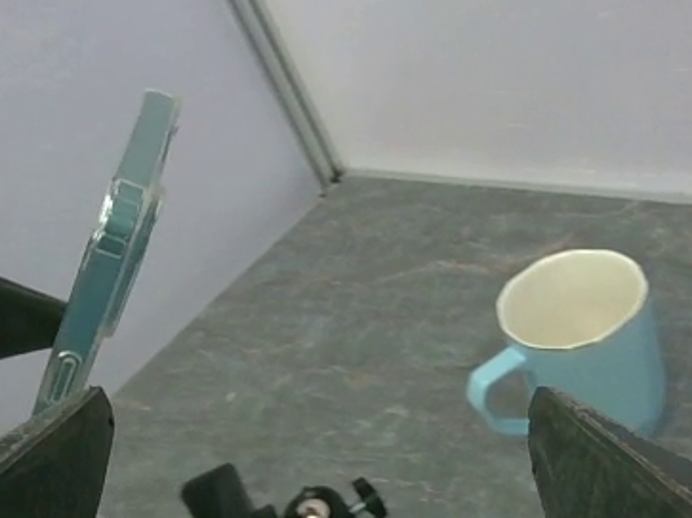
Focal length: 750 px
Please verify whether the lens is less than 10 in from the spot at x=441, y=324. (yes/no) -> No
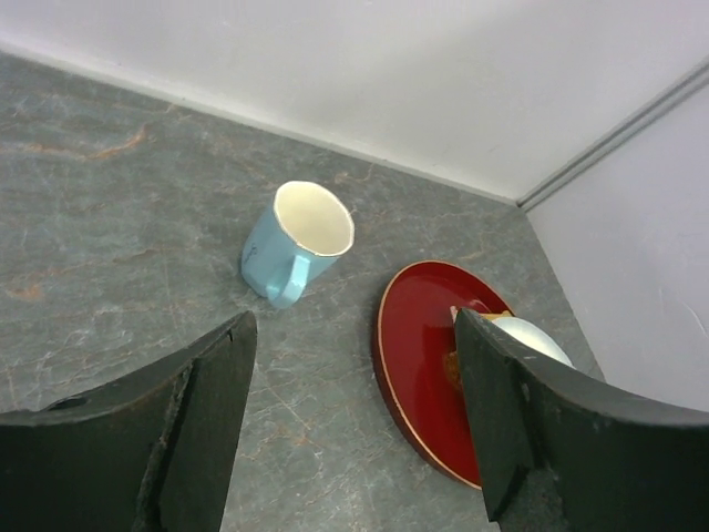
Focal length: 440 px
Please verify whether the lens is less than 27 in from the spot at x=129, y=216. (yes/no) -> Yes
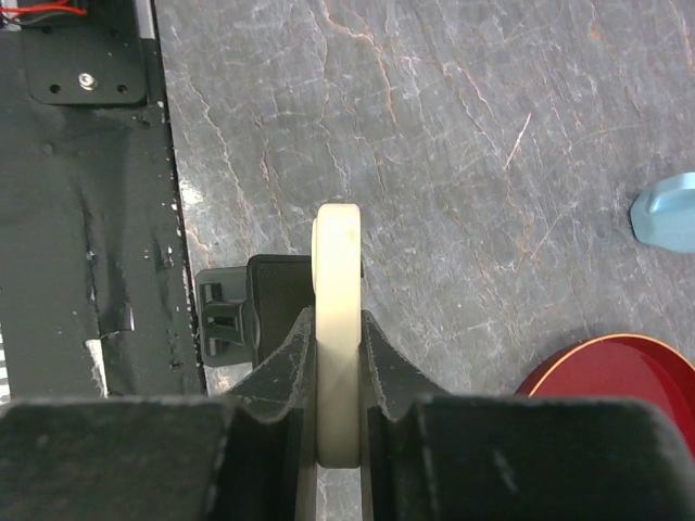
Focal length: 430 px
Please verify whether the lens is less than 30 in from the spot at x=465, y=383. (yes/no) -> Yes
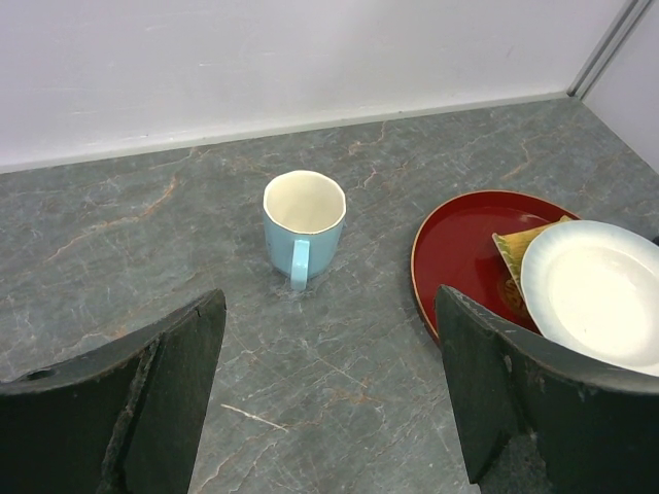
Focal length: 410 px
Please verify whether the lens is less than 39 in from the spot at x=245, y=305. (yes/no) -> Yes
